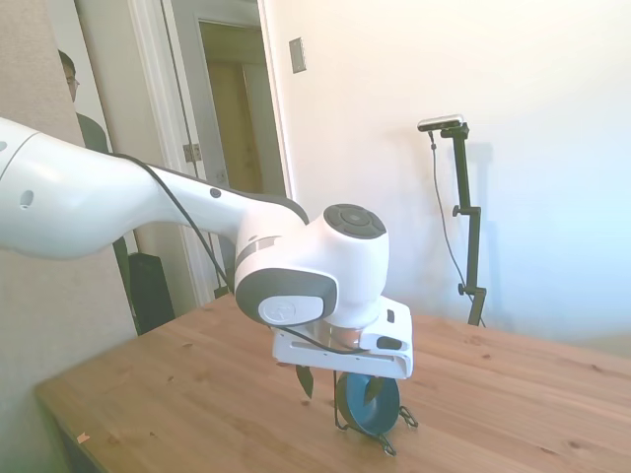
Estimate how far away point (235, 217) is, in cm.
48.4
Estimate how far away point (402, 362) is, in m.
0.51
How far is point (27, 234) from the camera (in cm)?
31.4
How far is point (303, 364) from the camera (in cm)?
55.2
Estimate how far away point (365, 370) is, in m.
0.54
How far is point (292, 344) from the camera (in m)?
0.53
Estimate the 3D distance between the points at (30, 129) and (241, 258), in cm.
22.4
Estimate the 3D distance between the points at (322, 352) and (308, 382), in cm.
8.8
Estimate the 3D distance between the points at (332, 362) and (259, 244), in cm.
21.8
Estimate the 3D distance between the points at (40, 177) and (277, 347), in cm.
34.8
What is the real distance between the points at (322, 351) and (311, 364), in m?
0.04
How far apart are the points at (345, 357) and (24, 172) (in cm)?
41.2
